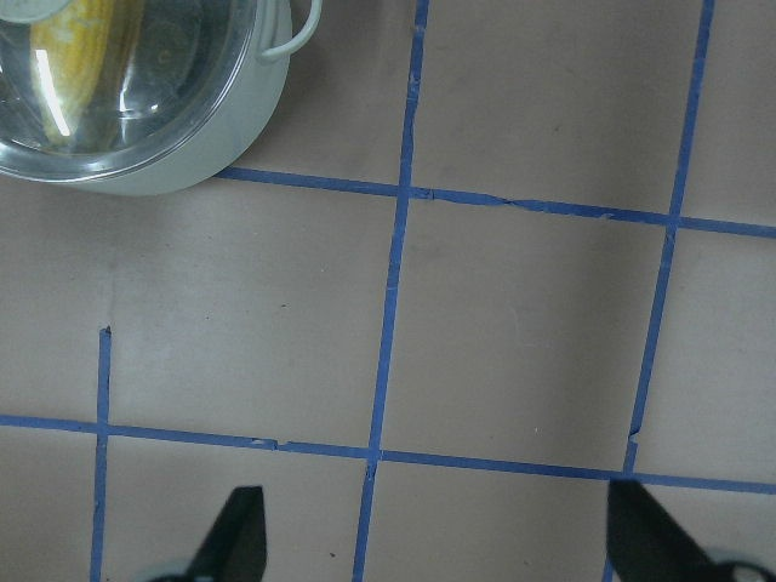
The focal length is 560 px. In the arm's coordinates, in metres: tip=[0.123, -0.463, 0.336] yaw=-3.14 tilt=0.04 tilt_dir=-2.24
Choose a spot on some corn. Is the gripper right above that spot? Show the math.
Corn: pixel (68, 43)
Where the gripper would land: (396, 325)
Gap right in the picture ≈ -0.210 m
Gap up in the picture ≈ 0.203 m
Picture right, in the arm's axes = (cos(yaw), sin(yaw)) = (cos(-3.14), sin(-3.14)) = (-1.000, -0.002)
Picture up, in the arm's axes = (-sin(yaw), cos(yaw)) = (0.002, -1.000)
Move = gap right × picture right + gap up × picture up = -0.210 × (-1.000, -0.002) + 0.203 × (0.002, -1.000) = (0.210, -0.203) m
Target = tip + move = (0.123, -0.463) + (0.210, -0.203) = (0.333, -0.666) m
Distance to move = √(0.210² + (-0.203)²) = 0.292 m
Lined up (within 0.02 m)? 0.292 ≥ 0.02, so no
